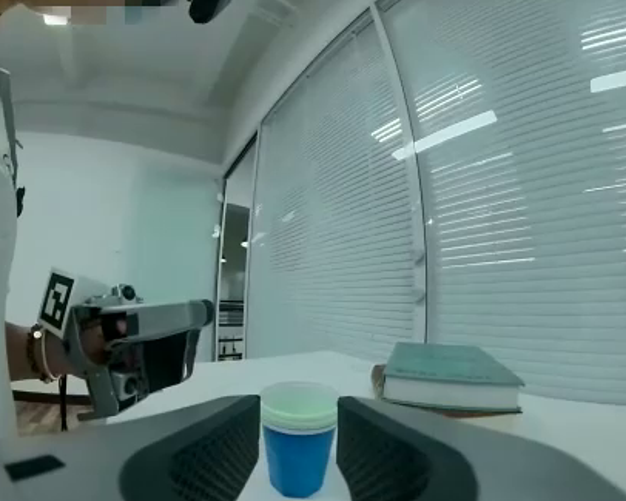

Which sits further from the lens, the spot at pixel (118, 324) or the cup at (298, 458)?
spot at pixel (118, 324)
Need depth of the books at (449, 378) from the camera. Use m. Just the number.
0.221
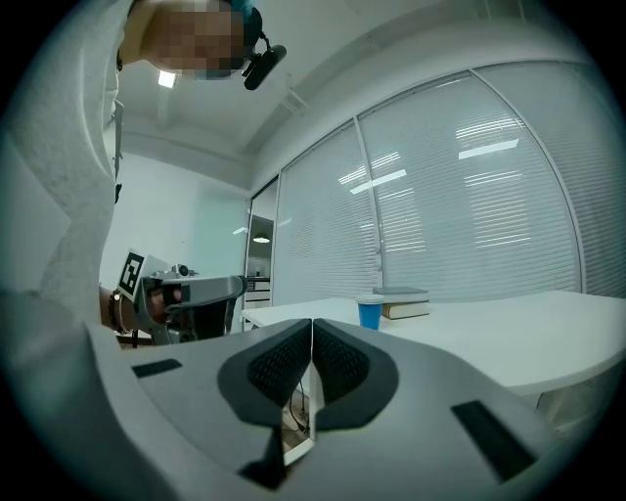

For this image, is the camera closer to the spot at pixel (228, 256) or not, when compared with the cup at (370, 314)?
No.
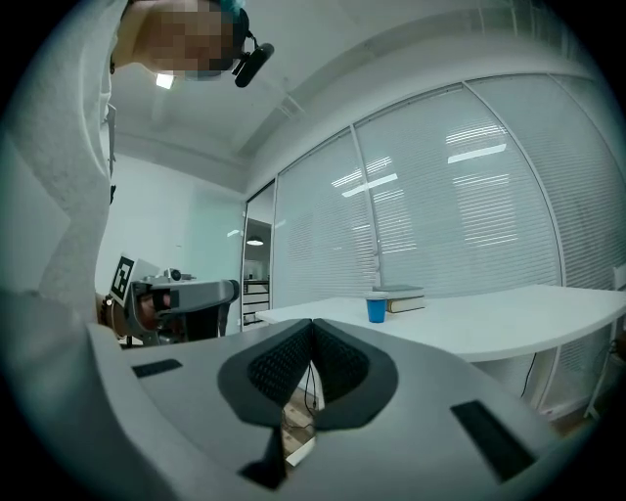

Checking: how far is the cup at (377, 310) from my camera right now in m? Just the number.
0.403
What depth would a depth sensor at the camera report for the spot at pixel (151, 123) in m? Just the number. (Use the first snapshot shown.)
2.043
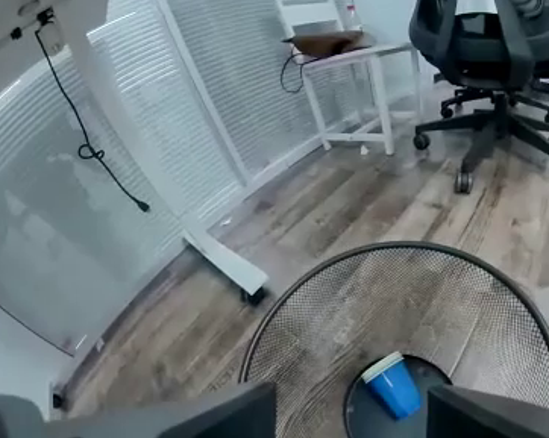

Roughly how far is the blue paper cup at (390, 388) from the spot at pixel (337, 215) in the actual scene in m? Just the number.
0.537
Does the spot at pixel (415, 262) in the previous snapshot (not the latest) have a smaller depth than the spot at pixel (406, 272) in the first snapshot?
No.
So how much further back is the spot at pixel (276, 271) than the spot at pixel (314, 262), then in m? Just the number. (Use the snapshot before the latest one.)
0.304
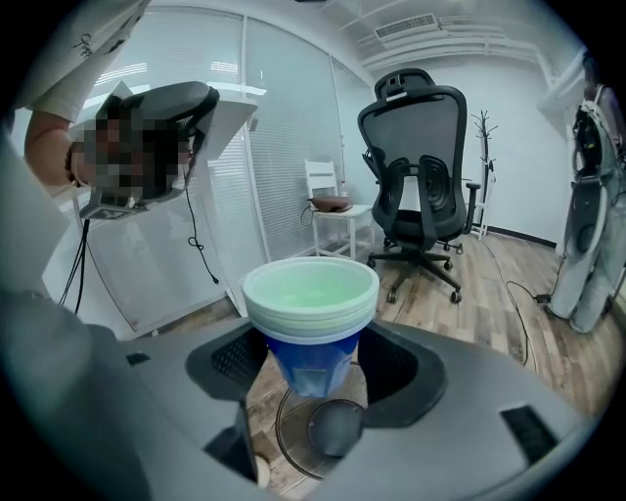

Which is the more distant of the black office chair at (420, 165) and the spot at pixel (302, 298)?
black office chair at (420, 165)
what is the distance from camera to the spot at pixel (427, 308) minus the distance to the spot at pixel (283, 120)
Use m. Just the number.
-0.304
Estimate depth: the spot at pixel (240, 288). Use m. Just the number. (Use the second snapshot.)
0.170
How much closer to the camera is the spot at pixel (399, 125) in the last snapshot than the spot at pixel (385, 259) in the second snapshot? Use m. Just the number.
0.279
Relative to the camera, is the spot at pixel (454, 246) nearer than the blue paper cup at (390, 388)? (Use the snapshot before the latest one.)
No.
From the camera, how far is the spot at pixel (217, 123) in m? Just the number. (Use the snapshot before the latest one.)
0.998
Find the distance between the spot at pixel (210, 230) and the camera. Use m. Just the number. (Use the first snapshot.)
2.188
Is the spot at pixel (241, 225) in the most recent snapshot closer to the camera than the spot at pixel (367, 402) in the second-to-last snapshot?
No.
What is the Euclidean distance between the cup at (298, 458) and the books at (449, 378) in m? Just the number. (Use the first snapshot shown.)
0.189
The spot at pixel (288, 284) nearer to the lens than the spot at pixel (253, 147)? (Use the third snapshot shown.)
Yes.
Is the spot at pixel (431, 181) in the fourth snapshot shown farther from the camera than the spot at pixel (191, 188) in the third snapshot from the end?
No.
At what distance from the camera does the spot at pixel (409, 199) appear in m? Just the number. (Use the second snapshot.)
0.716
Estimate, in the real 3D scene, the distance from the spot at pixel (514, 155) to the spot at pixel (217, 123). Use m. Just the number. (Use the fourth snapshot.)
1.201
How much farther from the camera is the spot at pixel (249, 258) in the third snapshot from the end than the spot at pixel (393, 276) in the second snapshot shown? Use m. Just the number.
1.524
